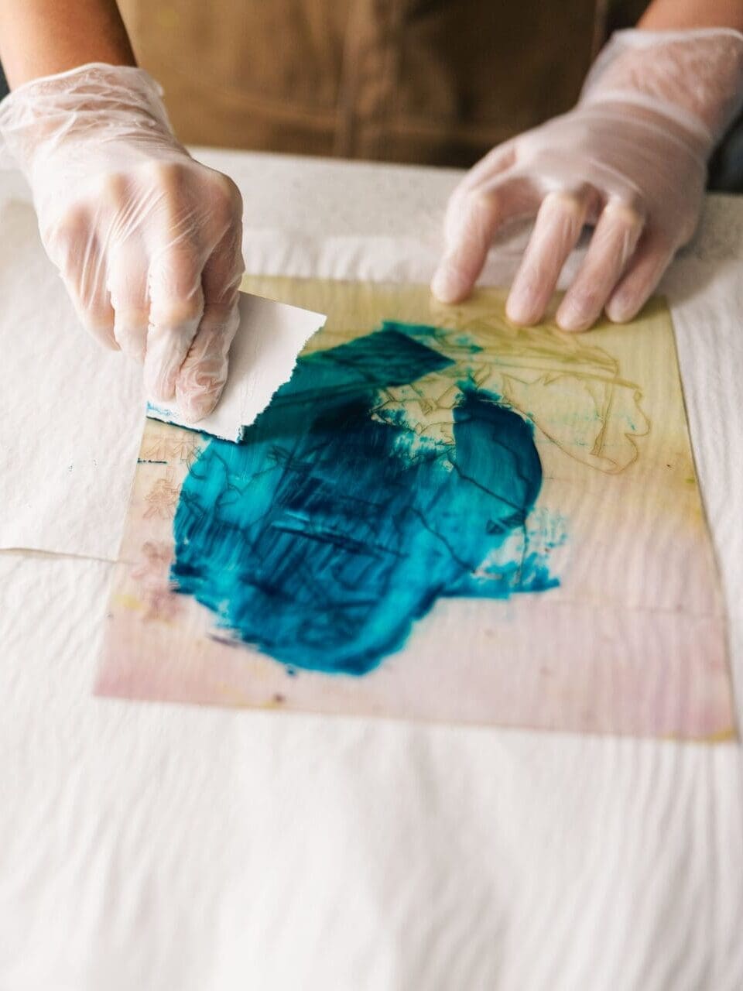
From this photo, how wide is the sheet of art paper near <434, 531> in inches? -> approx. 10.0 inches
